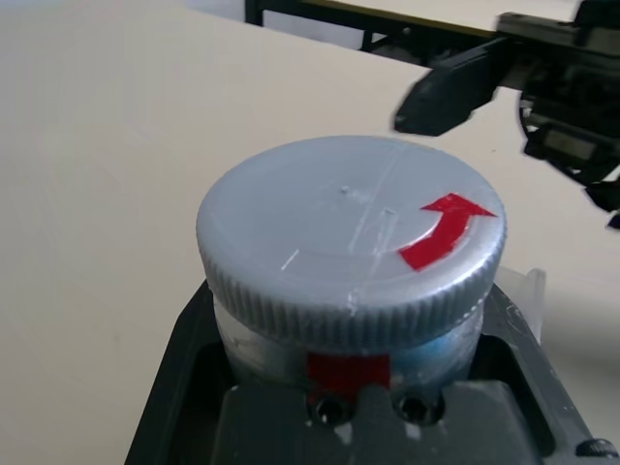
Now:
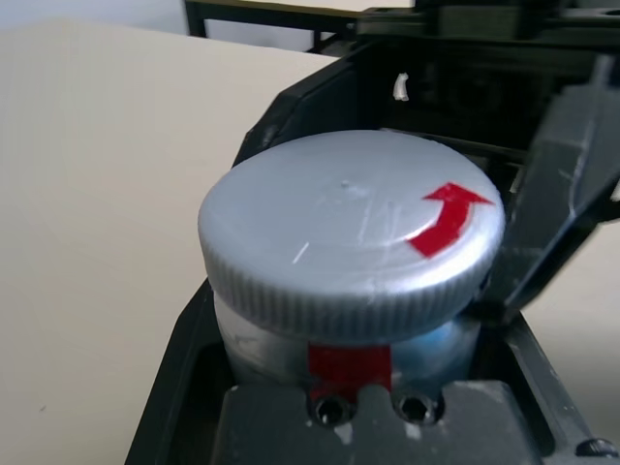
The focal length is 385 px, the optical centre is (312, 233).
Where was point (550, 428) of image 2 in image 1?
on the gripper
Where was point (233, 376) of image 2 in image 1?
on the gripper
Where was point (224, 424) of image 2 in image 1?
on the gripper
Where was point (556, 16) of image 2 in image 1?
out of view
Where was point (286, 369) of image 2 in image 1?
on the gripper
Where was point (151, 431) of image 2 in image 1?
on the gripper
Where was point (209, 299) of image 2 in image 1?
on the gripper
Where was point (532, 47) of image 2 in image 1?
out of view
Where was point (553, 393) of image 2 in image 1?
on the gripper
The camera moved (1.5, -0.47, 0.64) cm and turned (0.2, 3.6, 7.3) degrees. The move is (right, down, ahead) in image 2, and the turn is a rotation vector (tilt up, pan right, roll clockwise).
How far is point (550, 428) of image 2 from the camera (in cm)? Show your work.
Same point in image 1: it moves with the camera, so can't triangulate
Depth: about 6.1 cm
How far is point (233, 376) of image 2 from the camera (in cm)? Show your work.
Same point in image 1: it moves with the camera, so can't triangulate
Depth: about 8.1 cm
